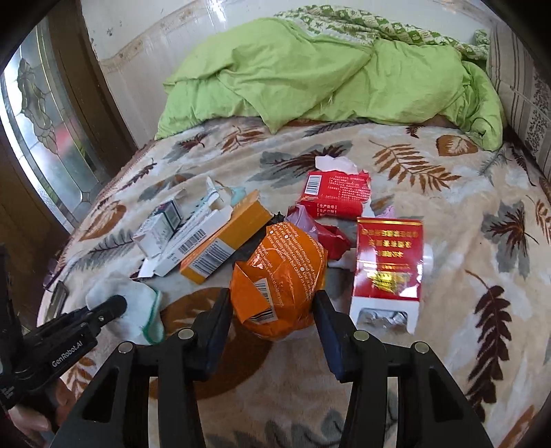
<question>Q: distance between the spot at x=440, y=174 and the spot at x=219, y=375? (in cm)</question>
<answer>around 38.0cm</answer>
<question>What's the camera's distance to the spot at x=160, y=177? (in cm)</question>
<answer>around 41.8cm</answer>
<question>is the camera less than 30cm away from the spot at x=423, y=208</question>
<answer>yes</answer>
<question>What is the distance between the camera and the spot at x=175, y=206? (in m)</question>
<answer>around 0.268m</answer>
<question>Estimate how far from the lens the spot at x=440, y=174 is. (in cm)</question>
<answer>around 23.9cm</answer>
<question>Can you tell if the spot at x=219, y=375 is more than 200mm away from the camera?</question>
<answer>no</answer>
